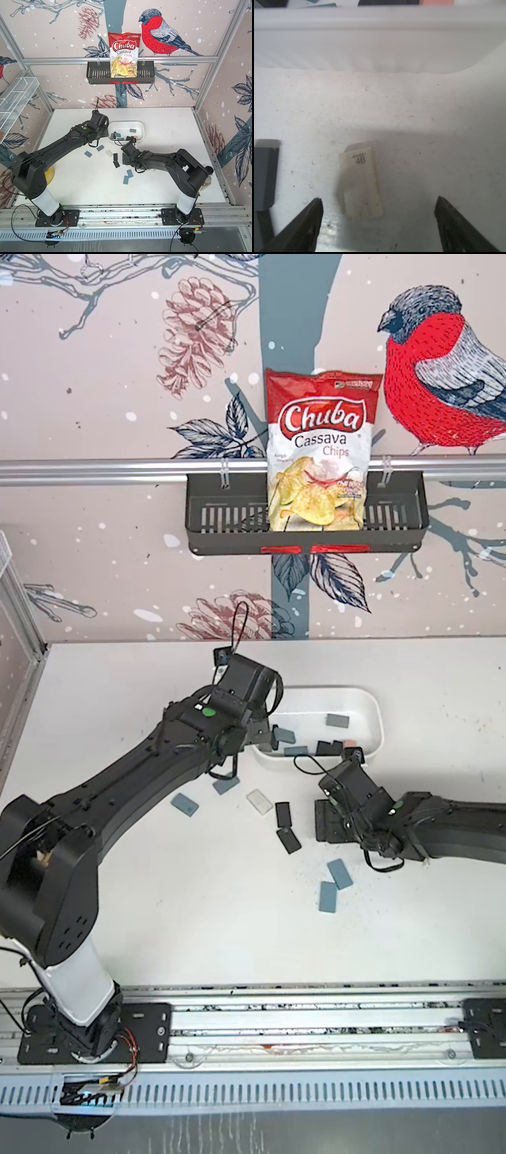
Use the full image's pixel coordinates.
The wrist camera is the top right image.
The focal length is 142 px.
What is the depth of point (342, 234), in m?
0.108
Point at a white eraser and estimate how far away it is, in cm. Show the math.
Pixel: (361, 183)
Endpoints: (342, 187), (377, 181)
Size in the image = sqrt((377 - 342)^2 + (187 - 181)^2) = 36 px
Physical size ≈ 2.5 cm
Distance from the camera = focal length * physical size / size in the image = 142 * 2.5 / 36 = 9.9 cm
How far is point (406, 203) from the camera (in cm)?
10.5
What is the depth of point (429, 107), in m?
0.112
